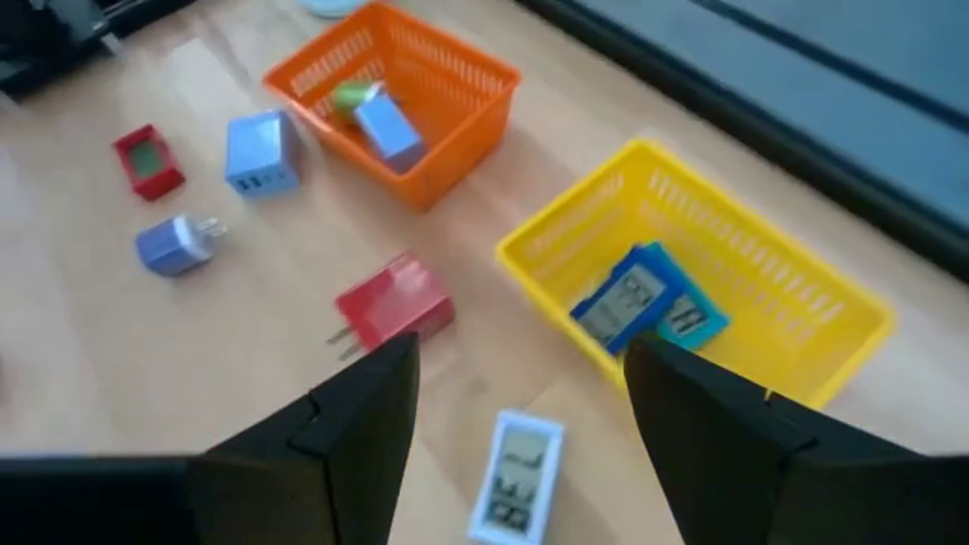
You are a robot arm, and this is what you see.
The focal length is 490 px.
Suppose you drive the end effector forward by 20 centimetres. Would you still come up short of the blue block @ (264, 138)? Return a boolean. True
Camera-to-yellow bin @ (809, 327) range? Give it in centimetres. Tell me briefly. Around 25.3 centimetres.
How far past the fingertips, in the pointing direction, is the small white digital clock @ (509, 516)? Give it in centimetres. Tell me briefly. The small white digital clock: 8.2 centimetres.
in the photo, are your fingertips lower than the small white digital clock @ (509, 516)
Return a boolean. False.
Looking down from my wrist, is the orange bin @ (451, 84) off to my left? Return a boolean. True
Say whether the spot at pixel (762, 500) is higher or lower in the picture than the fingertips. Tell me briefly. The spot at pixel (762, 500) is lower in the picture.
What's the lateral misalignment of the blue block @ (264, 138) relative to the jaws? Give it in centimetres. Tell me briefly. Estimate: 17.1 centimetres to the left.
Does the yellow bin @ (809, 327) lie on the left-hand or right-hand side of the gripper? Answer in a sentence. Pretty sure it's right.
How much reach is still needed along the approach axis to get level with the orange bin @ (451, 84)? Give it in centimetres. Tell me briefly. About 30.1 centimetres, forward only.
